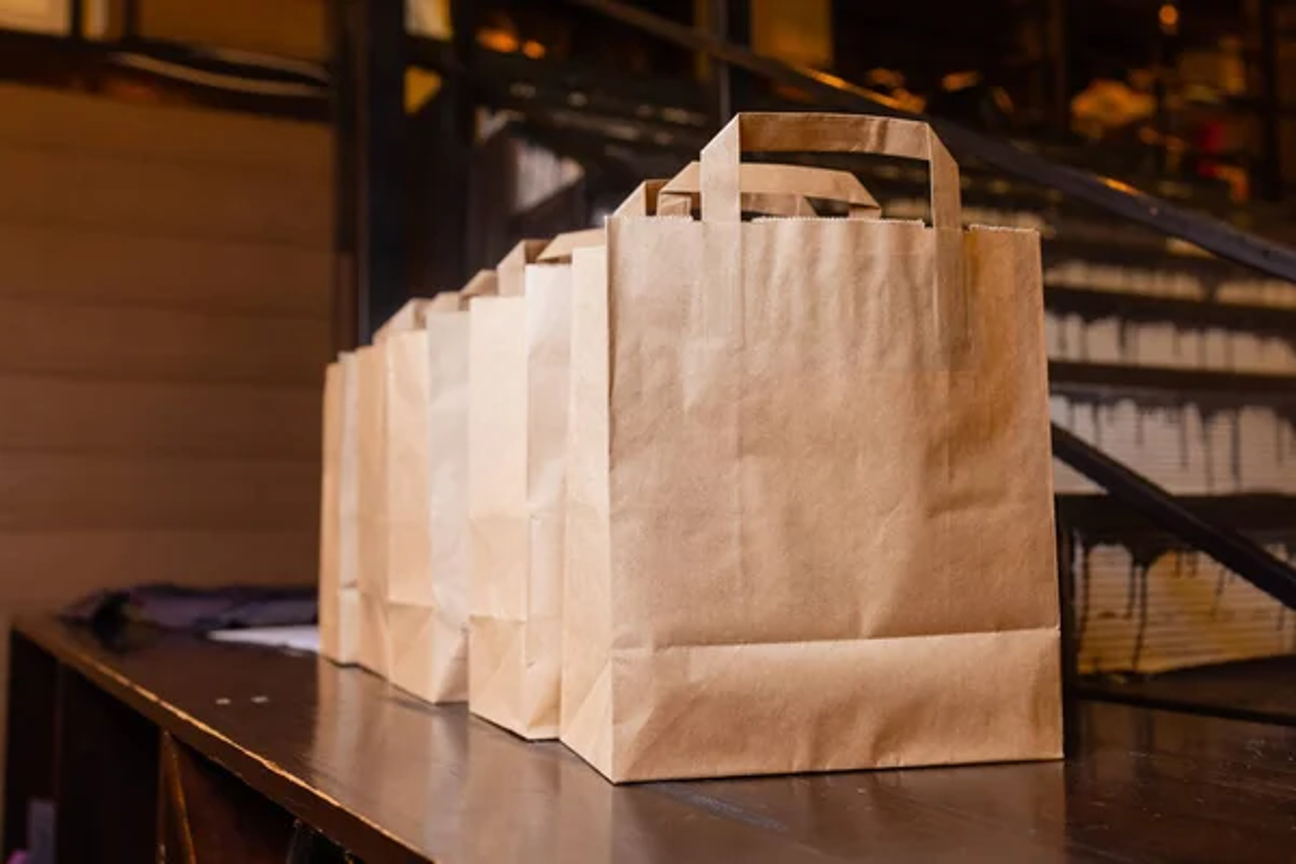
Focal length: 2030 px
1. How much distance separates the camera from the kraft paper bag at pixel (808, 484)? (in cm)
116.3 cm
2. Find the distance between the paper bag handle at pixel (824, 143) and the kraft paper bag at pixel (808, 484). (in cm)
20.5 cm
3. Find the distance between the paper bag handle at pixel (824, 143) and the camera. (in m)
1.201 m
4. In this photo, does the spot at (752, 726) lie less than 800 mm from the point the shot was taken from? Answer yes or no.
no
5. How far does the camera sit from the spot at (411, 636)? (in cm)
150.1 cm
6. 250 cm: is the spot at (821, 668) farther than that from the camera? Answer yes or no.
no
